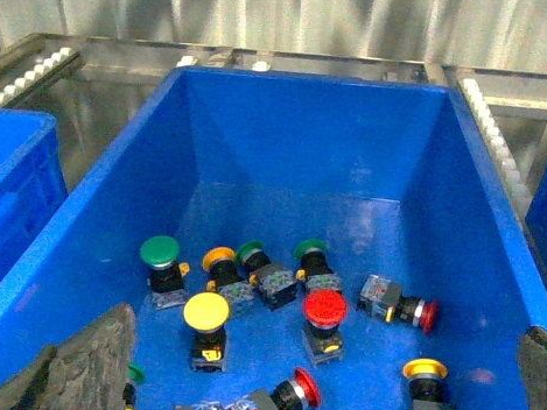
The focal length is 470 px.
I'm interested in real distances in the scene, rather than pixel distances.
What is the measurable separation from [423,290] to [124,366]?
0.475m

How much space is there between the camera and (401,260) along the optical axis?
57.5 cm

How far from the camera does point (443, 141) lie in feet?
1.824

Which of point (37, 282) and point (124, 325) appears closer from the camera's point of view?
point (124, 325)

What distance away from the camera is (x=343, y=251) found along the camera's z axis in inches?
23.19

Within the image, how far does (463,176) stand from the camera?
0.473 meters

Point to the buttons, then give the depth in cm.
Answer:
(208,312), 41.3 cm

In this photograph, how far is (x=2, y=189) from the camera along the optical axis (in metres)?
0.402

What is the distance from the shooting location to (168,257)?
47.1 centimetres

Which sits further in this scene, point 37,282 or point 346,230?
point 346,230

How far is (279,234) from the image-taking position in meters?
0.611

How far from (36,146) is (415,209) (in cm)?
46.0

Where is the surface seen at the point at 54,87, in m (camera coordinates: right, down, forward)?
(-0.470, -0.251, 1.015)

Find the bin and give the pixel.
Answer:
[295, 138]

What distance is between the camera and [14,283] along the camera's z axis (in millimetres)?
301

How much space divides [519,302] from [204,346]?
264 millimetres

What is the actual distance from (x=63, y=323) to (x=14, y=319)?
0.057 metres

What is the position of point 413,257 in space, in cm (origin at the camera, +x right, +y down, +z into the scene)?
(17.5, 6.6, 57.5)

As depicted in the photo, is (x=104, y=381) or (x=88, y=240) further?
(x=88, y=240)
